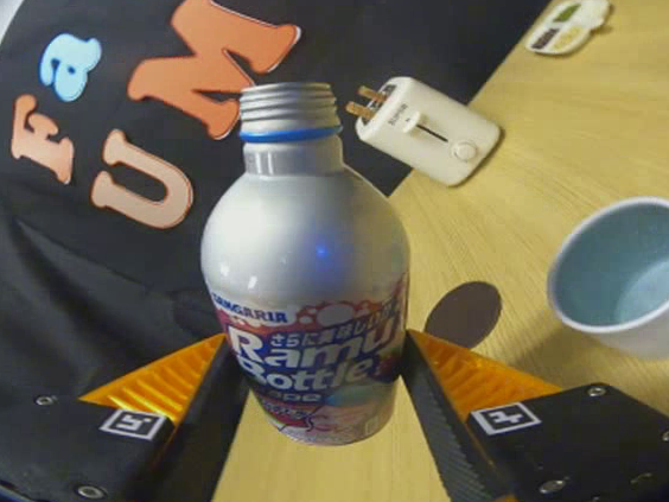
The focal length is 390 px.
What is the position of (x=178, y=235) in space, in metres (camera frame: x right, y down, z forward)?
(-0.505, -0.048, 1.192)

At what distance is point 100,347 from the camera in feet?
3.780

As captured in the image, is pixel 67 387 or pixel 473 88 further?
pixel 67 387

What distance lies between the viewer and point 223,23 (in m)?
0.695

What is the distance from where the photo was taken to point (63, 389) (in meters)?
0.951

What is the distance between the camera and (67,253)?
1271mm

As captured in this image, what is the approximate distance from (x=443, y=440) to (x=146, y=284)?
4.970ft

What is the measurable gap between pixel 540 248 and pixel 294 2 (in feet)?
2.373

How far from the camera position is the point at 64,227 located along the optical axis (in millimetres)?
1238

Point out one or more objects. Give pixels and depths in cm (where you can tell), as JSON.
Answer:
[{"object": "cream toaster-like box", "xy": [427, 129], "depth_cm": 48.6}, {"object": "silver bottle", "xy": [307, 269], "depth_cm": 10.1}, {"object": "small dark round coaster", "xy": [464, 313], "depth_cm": 37.8}, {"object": "white cup", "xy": [635, 275]}, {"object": "black cloth wall", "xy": [12, 293], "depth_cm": 103.4}]

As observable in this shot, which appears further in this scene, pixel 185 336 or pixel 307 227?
pixel 185 336

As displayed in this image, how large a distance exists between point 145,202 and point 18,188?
645 mm

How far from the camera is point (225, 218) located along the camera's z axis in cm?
10.7

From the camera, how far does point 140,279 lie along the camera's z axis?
1.385 metres

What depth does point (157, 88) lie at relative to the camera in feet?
2.728

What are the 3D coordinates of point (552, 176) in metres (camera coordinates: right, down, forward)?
(0.229, -0.081, 0.354)

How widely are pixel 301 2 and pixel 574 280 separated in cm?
78.6

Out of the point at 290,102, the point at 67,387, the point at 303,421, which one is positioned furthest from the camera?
the point at 67,387
